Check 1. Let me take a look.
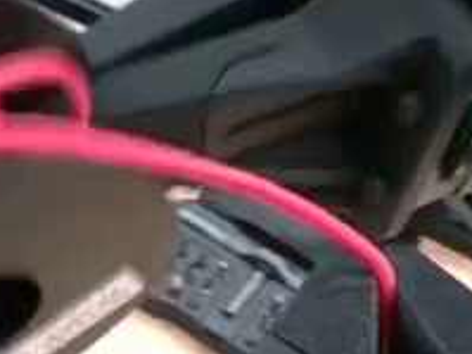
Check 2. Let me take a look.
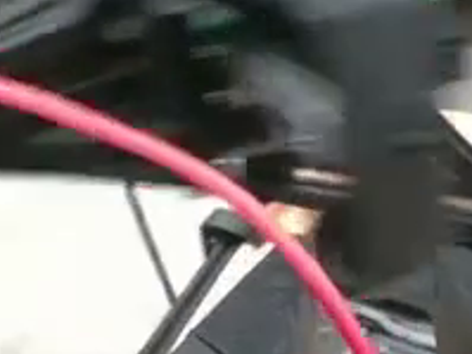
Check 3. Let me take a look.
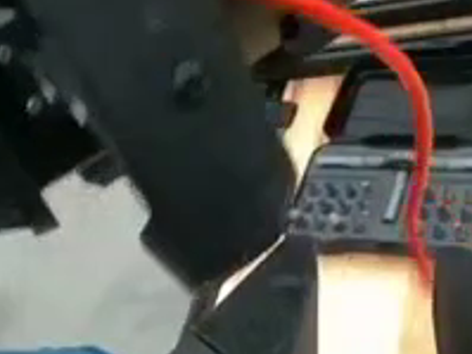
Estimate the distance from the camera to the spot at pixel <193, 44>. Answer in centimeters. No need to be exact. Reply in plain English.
I'd estimate 9 cm.
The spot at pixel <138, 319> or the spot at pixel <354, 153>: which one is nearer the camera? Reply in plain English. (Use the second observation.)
The spot at pixel <354, 153>, I think.
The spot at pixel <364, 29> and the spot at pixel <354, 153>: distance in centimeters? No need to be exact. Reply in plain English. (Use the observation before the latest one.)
Roughly 2 cm.
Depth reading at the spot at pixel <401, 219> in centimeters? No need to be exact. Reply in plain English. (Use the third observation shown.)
51 cm, roughly.
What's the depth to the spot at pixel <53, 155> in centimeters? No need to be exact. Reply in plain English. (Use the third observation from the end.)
The depth is 10 cm.
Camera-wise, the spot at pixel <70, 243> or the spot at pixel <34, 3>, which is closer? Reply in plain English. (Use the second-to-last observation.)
The spot at pixel <34, 3> is in front.
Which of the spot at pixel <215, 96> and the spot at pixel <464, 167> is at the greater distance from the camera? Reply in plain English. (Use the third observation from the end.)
The spot at pixel <464, 167> is further.
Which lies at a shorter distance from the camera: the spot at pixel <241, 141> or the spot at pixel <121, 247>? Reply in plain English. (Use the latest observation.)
The spot at pixel <241, 141> is nearer the lens.
